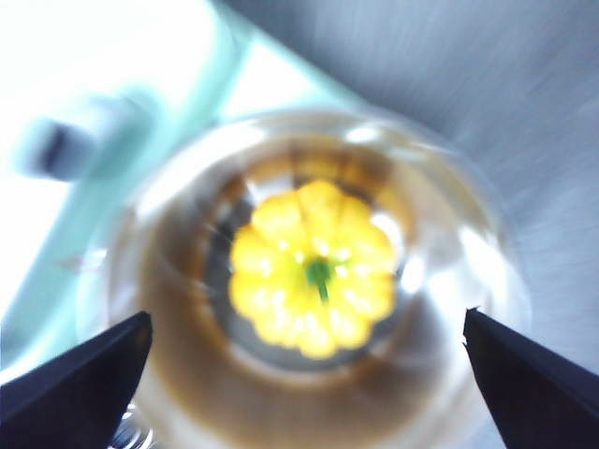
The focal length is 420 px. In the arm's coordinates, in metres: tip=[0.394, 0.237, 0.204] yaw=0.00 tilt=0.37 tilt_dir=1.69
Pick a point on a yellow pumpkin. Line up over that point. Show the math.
Yellow pumpkin: pixel (314, 271)
Spot straight below the gripper: (314, 288)
Gap right in the picture ≈ -0.001 m
Gap up in the picture ≈ 0.007 m
Picture right, in the arm's axes = (cos(yaw), sin(yaw)) = (cos(0.00), sin(0.00)) = (1.000, 0.000)
Picture up, in the arm's axes = (-sin(yaw), cos(yaw)) = (0.000, 1.000)
Move = gap right * picture right + gap up * picture up = -0.001 * (1.000, 0.000) + 0.007 * (0.000, 1.000) = (-0.001, 0.007) m
Target = tip + move = (0.394, 0.237) + (-0.001, 0.007) = (0.393, 0.244) m
Length of the move = sqrt((-0.001)^2 + 0.007^2) = 0.007 m
Lined up before moving (within 0.02 m)? 0.007 < 0.02, so yes
